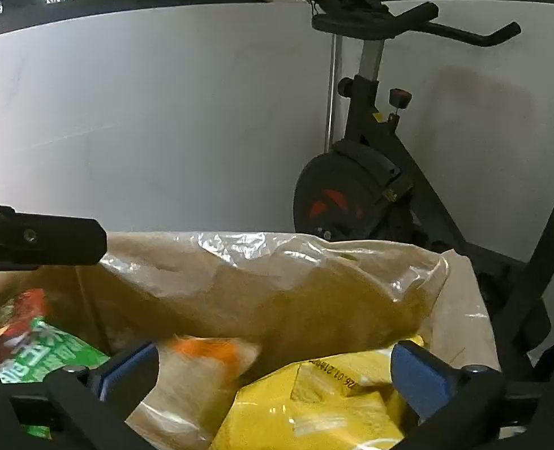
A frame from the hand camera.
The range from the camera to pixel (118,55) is 39.2 inches.
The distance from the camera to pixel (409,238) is 41.1 inches.
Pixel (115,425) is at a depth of 2.6 inches.
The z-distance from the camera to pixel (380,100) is 42.8 inches.
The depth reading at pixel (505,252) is 42.0 inches.
